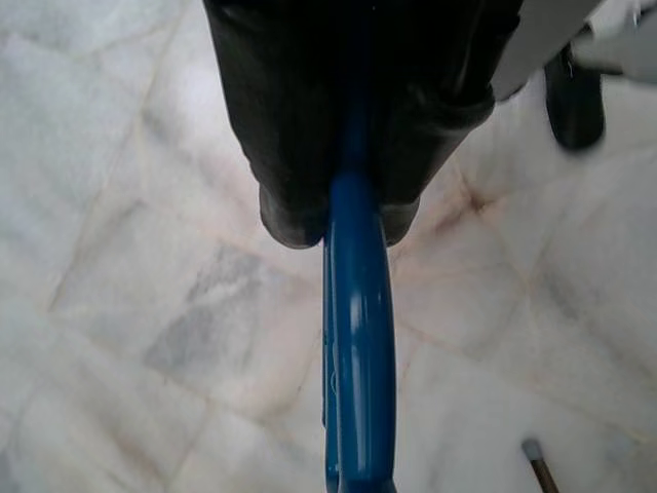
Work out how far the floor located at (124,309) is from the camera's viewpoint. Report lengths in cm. Approximately 66.4 centimeters.
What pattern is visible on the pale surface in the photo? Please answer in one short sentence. The pale surface has a marble-like pattern with grey patches and thin, irregular lines.
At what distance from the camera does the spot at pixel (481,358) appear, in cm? Approximately 63.6 centimeters.
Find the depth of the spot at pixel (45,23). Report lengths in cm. Approximately 64.7 centimeters.
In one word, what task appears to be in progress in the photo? Grasping
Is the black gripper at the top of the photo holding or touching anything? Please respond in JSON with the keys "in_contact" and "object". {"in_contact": true, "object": "glossy blue elongated object"}
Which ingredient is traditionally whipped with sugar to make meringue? Egg whites
